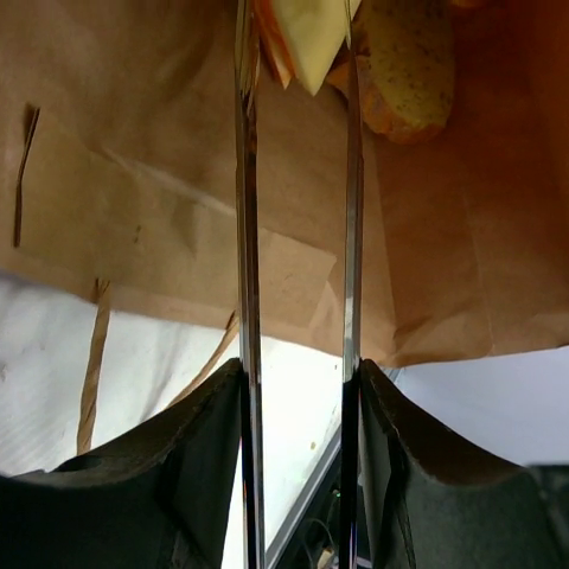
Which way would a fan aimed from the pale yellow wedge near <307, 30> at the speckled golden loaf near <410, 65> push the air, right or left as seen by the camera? Right.
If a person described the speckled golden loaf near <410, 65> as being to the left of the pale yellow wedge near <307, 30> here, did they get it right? No.
